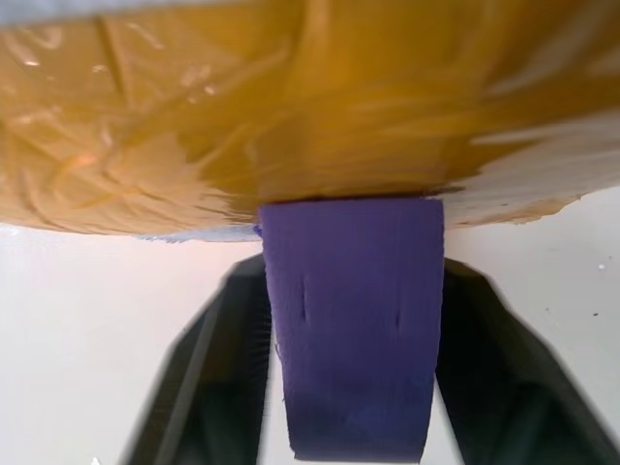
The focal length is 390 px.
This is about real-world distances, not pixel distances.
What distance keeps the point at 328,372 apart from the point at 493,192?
4.2 cm

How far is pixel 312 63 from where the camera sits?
0.130ft

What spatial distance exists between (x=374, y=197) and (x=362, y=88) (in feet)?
0.072

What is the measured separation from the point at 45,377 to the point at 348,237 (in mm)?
214

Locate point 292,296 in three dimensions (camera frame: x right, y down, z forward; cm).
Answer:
(-0.3, 1.1, 6.4)

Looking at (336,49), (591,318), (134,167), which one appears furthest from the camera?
(591,318)

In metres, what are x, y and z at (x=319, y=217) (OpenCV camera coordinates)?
(0.002, -0.002, 0.061)

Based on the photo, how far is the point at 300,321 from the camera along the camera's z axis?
0.213 ft

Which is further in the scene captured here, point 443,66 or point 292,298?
point 292,298

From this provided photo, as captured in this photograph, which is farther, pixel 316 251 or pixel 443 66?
pixel 316 251

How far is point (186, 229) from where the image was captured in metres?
0.085

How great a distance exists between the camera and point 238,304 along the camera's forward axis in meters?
0.076

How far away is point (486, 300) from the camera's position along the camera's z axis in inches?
2.83

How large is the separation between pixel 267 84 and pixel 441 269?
39mm

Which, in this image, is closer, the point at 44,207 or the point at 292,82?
the point at 292,82

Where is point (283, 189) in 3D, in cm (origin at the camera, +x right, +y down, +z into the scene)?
(-0.4, -0.7, 6.0)

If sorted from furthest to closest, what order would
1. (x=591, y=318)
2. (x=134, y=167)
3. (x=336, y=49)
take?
(x=591, y=318)
(x=134, y=167)
(x=336, y=49)

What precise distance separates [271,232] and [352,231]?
0.52 inches

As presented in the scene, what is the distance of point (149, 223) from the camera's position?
0.264 ft

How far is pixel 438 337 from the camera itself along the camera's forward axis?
0.064 metres

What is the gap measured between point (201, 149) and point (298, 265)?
2.3cm

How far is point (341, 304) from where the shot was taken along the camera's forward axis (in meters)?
0.064

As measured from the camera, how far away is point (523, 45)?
0.128ft
